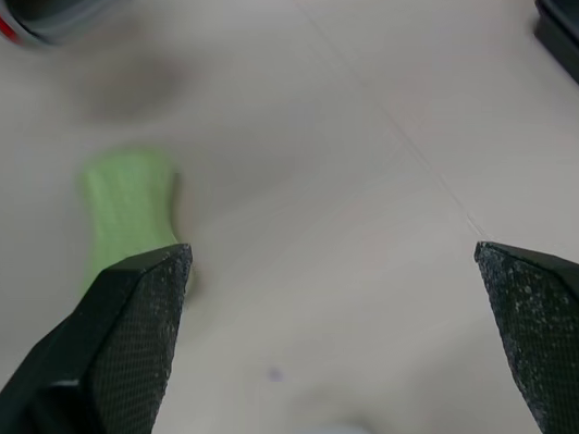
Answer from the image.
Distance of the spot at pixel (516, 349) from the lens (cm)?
Depth: 9 cm.

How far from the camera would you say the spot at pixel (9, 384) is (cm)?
Roughly 6 cm.

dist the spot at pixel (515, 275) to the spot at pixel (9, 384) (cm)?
They're about 9 cm apart.

